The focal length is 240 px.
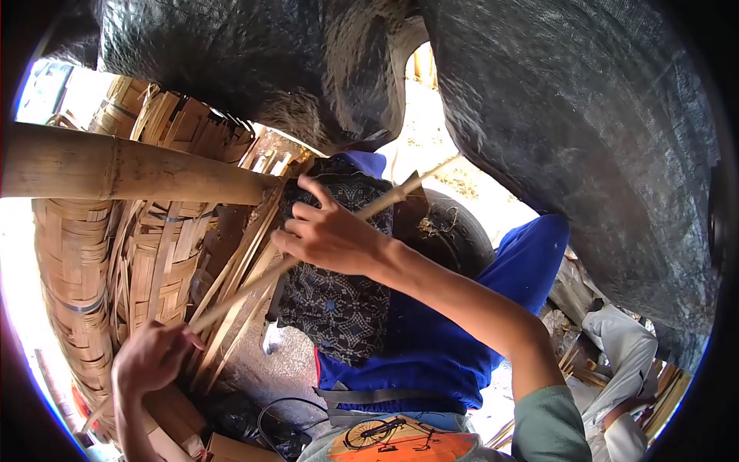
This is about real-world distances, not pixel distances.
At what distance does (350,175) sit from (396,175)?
71.1cm

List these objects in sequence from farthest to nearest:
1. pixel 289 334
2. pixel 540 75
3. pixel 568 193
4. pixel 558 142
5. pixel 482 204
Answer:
pixel 482 204 → pixel 289 334 → pixel 568 193 → pixel 558 142 → pixel 540 75

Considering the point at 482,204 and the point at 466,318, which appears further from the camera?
the point at 482,204

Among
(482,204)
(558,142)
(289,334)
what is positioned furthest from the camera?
(482,204)

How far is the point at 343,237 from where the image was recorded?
254 millimetres

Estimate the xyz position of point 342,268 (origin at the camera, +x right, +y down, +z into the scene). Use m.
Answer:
(-0.025, 0.053, 0.262)

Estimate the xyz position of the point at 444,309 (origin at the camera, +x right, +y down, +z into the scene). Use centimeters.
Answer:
(9.3, 10.3, 25.2)

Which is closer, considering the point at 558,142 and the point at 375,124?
the point at 558,142

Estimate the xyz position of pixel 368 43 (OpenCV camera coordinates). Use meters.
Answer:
(0.009, -0.424, 0.447)

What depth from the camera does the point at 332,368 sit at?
0.37 m

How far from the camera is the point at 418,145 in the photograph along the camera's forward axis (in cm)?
105.4

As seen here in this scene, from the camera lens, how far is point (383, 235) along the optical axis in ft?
0.90

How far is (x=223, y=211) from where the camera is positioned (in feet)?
2.06

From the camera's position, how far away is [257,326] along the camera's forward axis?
568mm

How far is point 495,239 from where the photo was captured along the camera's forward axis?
2.768 ft

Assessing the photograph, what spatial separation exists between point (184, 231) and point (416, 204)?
1.955 ft

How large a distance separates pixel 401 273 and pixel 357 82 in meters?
0.45

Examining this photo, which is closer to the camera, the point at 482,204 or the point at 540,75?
the point at 540,75

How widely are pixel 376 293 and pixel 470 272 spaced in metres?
0.43

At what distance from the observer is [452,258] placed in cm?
69.3

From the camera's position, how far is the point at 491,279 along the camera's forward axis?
0.41 metres

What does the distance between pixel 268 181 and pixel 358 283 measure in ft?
1.06

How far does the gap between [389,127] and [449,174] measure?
1.384 ft
